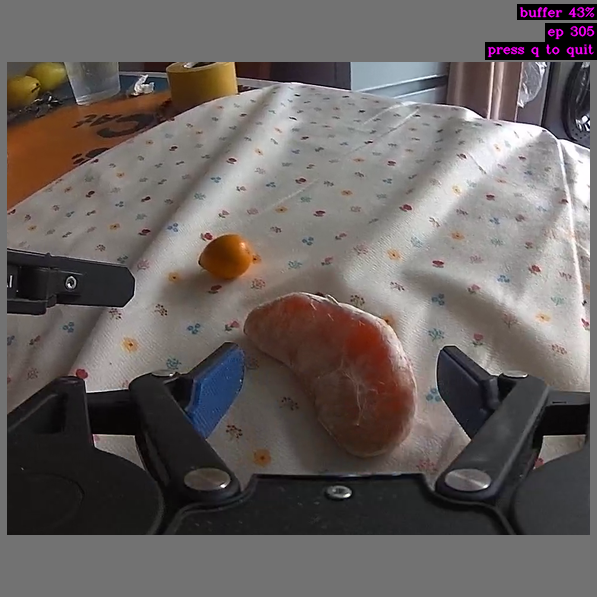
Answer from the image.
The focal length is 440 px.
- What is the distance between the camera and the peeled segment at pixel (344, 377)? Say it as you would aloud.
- one hundred fifty-five millimetres
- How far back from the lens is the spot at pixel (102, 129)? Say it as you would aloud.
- four hundred fifty-one millimetres
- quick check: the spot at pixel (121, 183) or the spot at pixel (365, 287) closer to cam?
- the spot at pixel (365, 287)
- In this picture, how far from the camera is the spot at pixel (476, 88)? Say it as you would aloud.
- one thousand six millimetres
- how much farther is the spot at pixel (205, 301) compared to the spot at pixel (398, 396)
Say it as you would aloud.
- seventy-seven millimetres
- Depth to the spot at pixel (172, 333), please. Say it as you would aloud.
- two hundred sixteen millimetres
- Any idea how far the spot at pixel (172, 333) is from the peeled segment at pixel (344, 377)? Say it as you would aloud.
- one hundred millimetres
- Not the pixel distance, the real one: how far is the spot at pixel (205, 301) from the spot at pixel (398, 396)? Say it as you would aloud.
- one hundred nineteen millimetres
